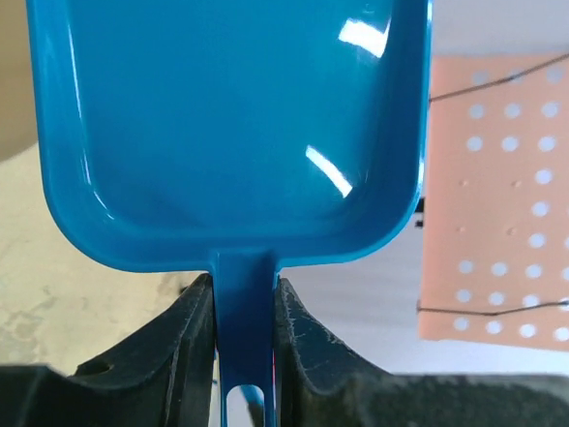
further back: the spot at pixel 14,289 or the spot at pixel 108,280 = The spot at pixel 108,280.
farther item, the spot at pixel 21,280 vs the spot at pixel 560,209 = The spot at pixel 560,209.
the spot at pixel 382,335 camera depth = 899 mm.
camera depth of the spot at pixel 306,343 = 84 mm.
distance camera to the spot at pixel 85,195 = 131 mm.
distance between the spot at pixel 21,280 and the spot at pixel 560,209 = 687 mm.
